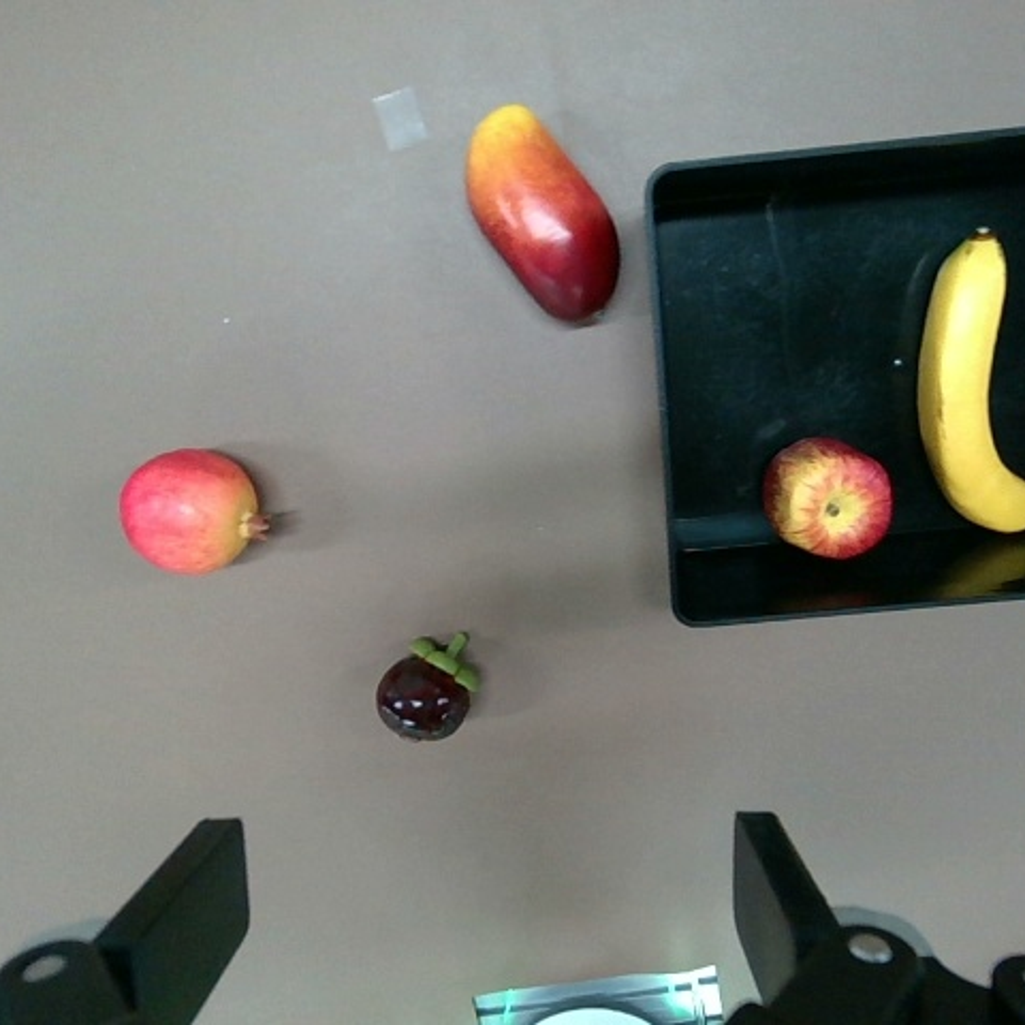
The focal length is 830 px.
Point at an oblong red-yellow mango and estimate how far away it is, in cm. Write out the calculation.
Position in the image: (543, 212)
Edge pixels: (474, 128), (607, 300)
Size in pixels = sqrt((607 - 474)**2 + (300 - 128)**2) = 217 px
True size ~ 11.7 cm
Distance from the camera = focal length * true size / size in pixels = 830 * 11.7 / 217 = 44.8 cm
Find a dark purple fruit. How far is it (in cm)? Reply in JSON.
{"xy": [426, 692], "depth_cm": 53.2}
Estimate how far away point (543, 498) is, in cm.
54.4
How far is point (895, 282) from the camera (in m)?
0.500
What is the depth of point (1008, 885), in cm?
62.3
